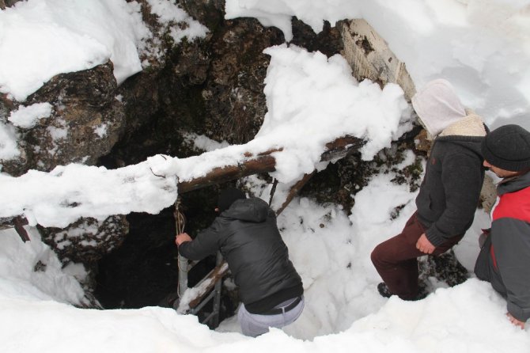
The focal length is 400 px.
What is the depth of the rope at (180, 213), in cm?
361.4
